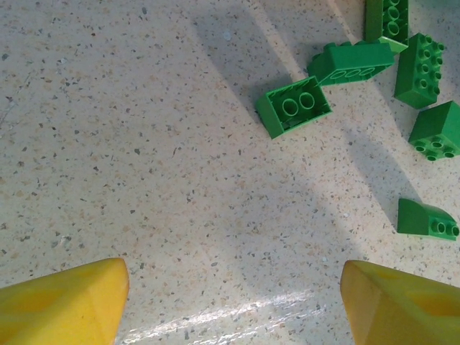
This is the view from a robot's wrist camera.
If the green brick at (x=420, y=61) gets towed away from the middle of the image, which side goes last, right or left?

Left

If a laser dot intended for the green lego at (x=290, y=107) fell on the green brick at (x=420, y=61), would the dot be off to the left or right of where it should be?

Right

